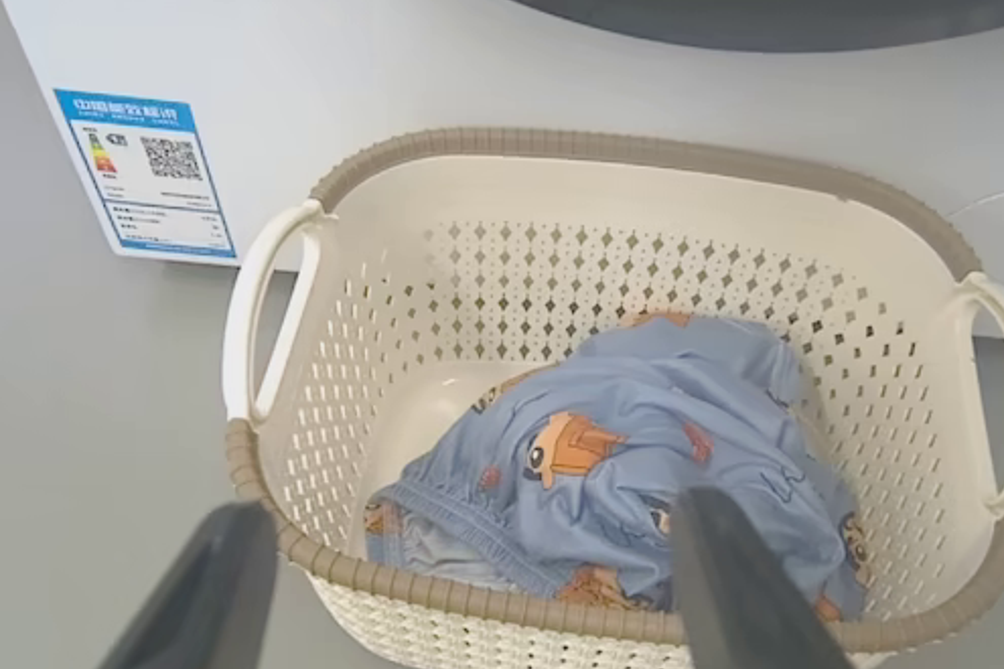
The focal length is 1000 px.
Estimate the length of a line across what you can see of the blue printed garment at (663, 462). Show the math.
Physical size ≈ 17.8 cm
Opposite edges: (431, 451), (832, 470)
Size in the image = √((832 − 431)² + (470 − 451)²) = 401 px
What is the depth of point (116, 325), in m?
0.54
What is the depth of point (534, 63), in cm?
41.0
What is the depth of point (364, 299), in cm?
45.7
